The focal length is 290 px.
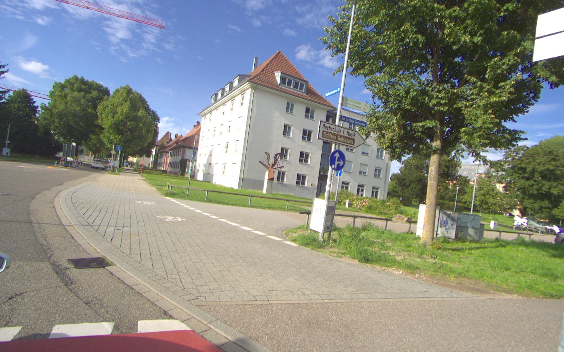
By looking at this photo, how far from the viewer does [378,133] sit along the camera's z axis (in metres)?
10.7

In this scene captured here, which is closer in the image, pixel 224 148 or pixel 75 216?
pixel 75 216

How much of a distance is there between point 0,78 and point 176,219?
4921 centimetres

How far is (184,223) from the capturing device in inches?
337

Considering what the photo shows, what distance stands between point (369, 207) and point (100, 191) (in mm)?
22031

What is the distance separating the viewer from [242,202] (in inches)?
720

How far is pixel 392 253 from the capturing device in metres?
7.67

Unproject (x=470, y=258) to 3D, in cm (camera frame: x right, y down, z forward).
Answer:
(545, 209, 846)

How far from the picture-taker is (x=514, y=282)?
20.6 ft

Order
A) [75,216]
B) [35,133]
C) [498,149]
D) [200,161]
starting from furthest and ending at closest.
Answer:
[35,133] > [200,161] > [498,149] > [75,216]

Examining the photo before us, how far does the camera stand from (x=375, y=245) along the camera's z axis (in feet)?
28.0

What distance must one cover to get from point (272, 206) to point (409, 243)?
1025 centimetres

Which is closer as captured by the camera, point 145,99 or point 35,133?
point 35,133

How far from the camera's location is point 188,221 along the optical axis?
9151 mm

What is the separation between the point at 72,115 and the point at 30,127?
42.1ft

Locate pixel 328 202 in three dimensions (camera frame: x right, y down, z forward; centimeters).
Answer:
(513, 203, 3263)

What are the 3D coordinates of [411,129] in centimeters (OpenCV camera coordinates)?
(419, -172, 949)

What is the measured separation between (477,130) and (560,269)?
4.58 m

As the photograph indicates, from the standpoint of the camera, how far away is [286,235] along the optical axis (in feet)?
29.5

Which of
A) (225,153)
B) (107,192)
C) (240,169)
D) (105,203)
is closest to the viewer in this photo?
(105,203)

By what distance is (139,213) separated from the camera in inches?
373

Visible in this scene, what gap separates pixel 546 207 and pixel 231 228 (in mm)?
70620

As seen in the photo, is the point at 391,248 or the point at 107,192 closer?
the point at 391,248
